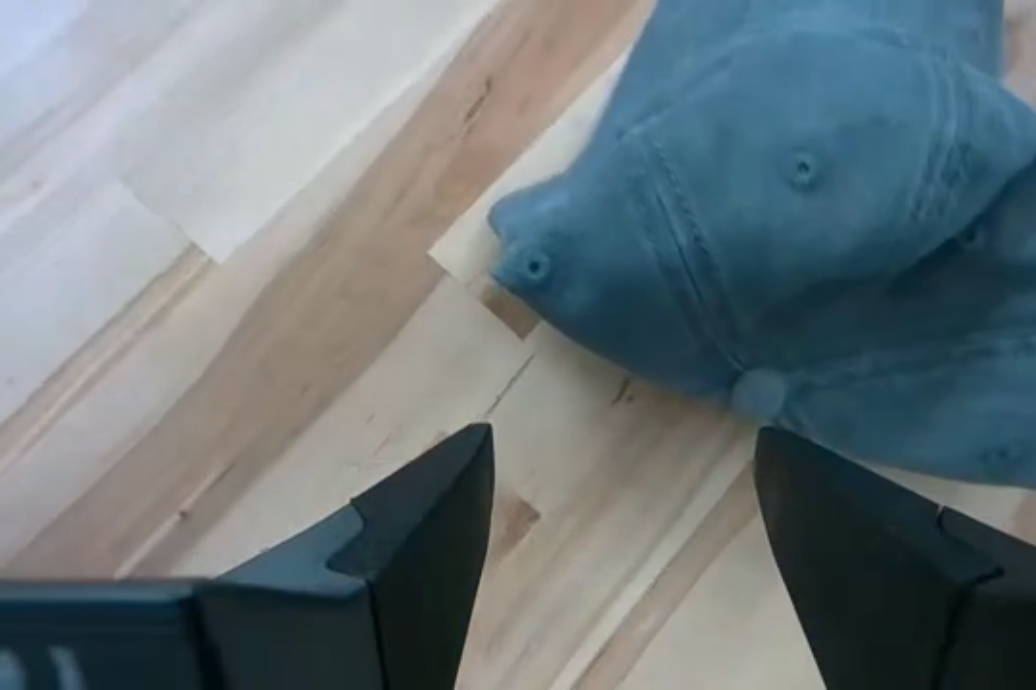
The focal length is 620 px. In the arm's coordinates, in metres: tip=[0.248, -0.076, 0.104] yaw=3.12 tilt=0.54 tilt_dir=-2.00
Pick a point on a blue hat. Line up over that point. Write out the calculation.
Blue hat: at (808, 240)
Spot straight below the gripper: (534, 448)
Gap right in the image ≈ 0.065 m
Gap up in the image ≈ 0.057 m
Image right, in the arm's axes = (cos(yaw), sin(yaw)) = (cos(3.12), sin(3.12)) = (-1.000, 0.022)
Image up, in the arm's axes = (-sin(yaw), cos(yaw)) = (-0.022, -1.000)
Move = gap right * image right + gap up * image up = 0.065 * (-1.000, 0.022) + 0.057 * (-0.022, -1.000) = (-0.066, -0.056) m
Goal = tip + move = (0.248, -0.076) + (-0.066, -0.056) = (0.182, -0.132) m
Distance to move = sqrt((-0.066)^2 + (-0.056)^2) = 0.087 m
Lined up before the move (within 0.02 m)? 0.087 >= 0.02, so no
